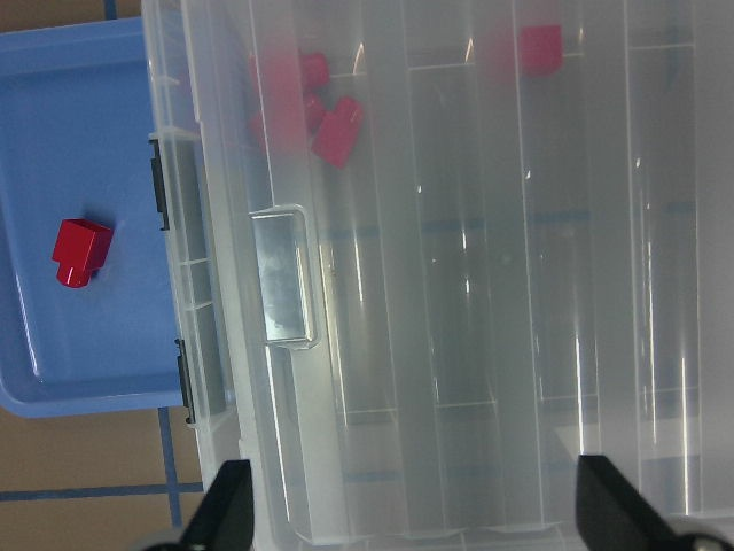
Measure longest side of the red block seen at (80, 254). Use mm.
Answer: about 62mm
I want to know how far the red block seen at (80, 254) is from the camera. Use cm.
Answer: about 46.3cm
